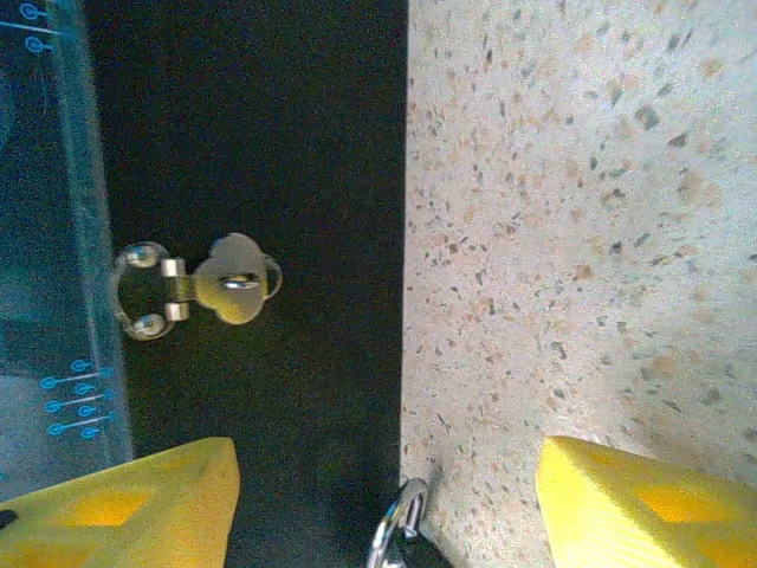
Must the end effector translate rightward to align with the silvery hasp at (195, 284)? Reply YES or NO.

NO

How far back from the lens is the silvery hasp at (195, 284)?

Approximately 11 cm

